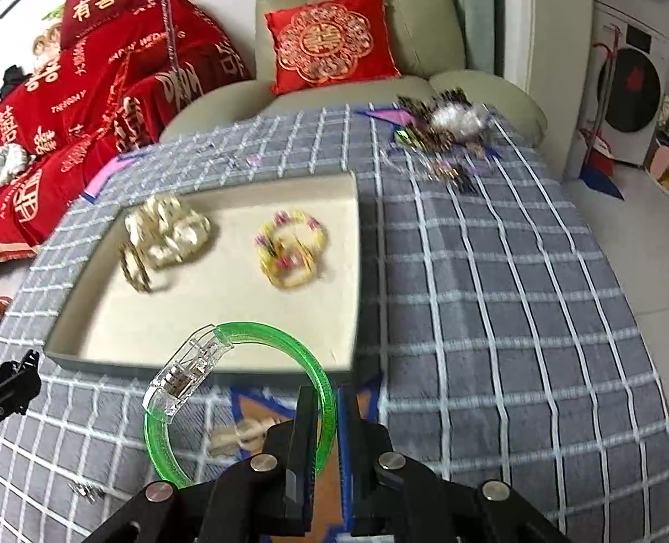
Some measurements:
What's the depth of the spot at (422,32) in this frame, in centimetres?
95.5
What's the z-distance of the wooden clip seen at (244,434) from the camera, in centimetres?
19.9
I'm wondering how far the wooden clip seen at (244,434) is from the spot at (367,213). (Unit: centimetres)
23.2
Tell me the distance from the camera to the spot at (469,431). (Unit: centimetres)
18.4
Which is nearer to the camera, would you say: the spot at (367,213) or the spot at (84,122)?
spot at (367,213)
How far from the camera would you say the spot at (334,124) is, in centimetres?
48.9
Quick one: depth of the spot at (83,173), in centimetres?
100.0
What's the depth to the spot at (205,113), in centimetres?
81.6
